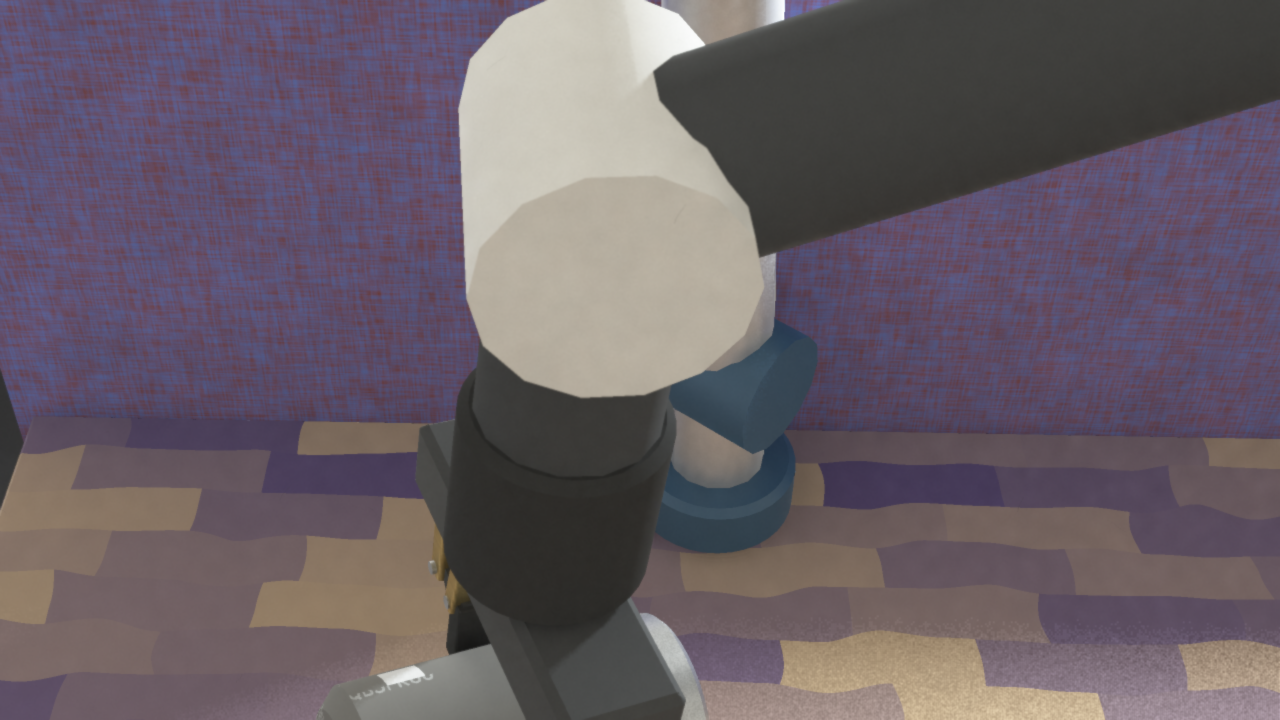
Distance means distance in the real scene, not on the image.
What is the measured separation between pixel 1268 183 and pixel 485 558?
1.834ft

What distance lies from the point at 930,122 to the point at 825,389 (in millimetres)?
599

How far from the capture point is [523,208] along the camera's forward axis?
1.175 feet

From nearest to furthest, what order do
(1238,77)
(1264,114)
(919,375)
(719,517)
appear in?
(1238,77) → (1264,114) → (719,517) → (919,375)

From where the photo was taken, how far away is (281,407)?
3.188 feet

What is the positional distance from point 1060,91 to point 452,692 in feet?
0.87

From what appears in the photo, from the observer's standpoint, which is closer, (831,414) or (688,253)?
(688,253)

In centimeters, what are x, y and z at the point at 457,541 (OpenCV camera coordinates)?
(-4.9, 4.8, 46.2)

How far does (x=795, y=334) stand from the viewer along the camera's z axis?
0.85m

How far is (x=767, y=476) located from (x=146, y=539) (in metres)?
0.33

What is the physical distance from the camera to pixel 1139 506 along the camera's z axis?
0.95 meters

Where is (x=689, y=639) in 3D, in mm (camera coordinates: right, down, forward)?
(25, 141, 874)

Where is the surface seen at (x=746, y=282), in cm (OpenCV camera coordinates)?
(2.3, -1.7, 37.9)

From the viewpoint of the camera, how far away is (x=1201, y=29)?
35.9cm

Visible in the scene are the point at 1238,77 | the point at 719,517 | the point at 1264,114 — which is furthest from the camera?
the point at 719,517

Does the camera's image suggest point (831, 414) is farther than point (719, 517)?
Yes

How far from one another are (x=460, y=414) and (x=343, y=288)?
1.580ft

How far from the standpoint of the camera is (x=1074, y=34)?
0.36 m

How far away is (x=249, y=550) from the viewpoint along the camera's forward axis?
2.977 ft

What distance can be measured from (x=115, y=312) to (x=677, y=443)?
30.8cm

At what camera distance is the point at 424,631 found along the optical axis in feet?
2.86

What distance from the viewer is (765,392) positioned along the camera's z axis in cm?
84.0
